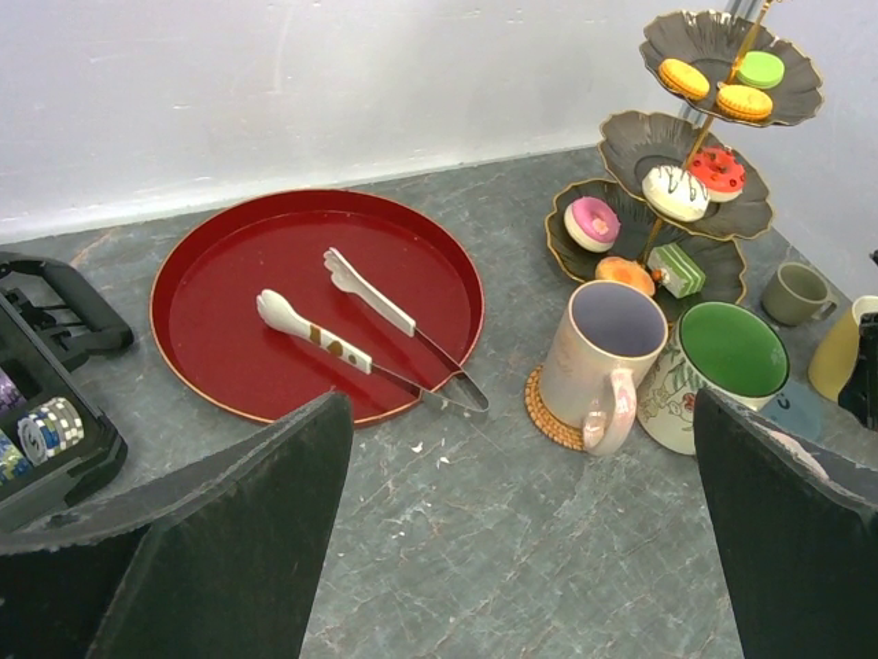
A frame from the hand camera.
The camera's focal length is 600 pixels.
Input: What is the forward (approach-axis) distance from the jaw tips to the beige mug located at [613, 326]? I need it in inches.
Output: 10.0 in
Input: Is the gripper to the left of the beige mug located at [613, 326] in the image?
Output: yes
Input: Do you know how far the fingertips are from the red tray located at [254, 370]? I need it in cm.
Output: 44.3 cm
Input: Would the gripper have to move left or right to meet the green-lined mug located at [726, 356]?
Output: right
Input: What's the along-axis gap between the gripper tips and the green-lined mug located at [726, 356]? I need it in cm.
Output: 23.2 cm
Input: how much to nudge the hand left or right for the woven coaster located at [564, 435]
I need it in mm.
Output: right 37 mm
